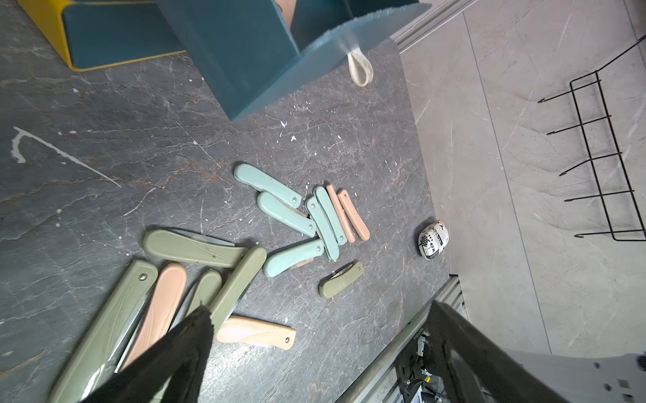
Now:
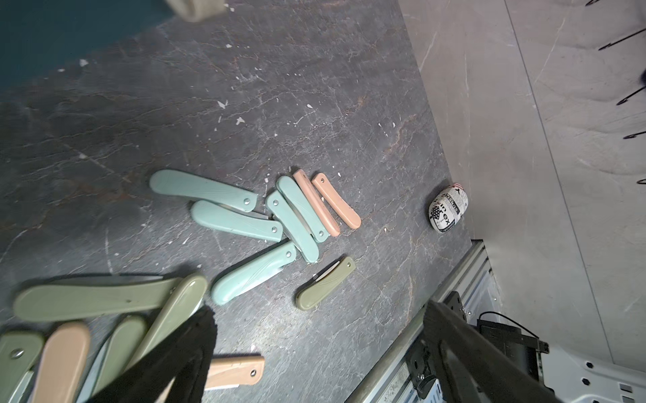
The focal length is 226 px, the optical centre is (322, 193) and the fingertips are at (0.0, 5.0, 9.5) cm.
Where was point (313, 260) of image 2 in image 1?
[333, 259]
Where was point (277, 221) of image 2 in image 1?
[313, 221]
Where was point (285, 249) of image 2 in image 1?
[317, 243]
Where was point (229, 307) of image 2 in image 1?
[273, 281]
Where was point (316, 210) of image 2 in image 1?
[340, 218]
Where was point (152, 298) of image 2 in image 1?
[228, 259]
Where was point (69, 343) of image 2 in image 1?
[175, 278]
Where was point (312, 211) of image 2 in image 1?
[337, 218]
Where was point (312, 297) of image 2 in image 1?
[331, 289]
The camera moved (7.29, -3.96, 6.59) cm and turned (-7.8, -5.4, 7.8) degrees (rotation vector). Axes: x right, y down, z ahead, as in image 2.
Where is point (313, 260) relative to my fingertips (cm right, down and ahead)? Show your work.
In image 1: (333, 259)
Lens distortion: small
With the camera's turn undone = (333, 259) rotated by (7.8, 5.4, -7.8) degrees = (361, 224)
Parallax in x = 361 - 313 = 48 px
Pixels from centre = 361 - 322 = 39 px
Depth = (focal length * move right - pixels from centre * move ahead) / parallax = (226 * 7.29 - 39 * 6.59) / 48 = (1647.54 - 257.01) / 48 = 1390.53 / 48 = 29.0 cm
Right of the camera: about -1.1 cm
Down from the camera: about 8.1 cm
Offset = (right, down, depth) - fingertips = (-1.1, 8.1, 29.0) - (0.0, 5.0, 9.5) = (-1.1, 3.1, 19.5) cm
Would the fingertips close on that exact spot? no
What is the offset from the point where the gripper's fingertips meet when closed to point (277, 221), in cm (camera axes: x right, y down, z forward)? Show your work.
In image 1: (313, 221)
Lens distortion: small
With the camera's turn undone = (313, 221) rotated by (7.8, 5.4, -7.8) degrees = (336, 190)
Parallax in x = 336 - 277 = 59 px
Pixels from centre = 336 - 322 = 14 px
Depth = (focal length * move right - pixels from centre * move ahead) / parallax = (226 * 7.29 - 14 * 6.59) / 59 = (1647.54 - 92.26) / 59 = 1555.28 / 59 = 26.4 cm
Right of the camera: about -5.2 cm
Down from the camera: about 3.1 cm
Offset = (right, down, depth) - fingertips = (-5.2, 3.1, 26.4) - (0.0, 5.0, 9.5) = (-5.2, -1.9, 16.9) cm
Would the fingertips close on that exact spot? no
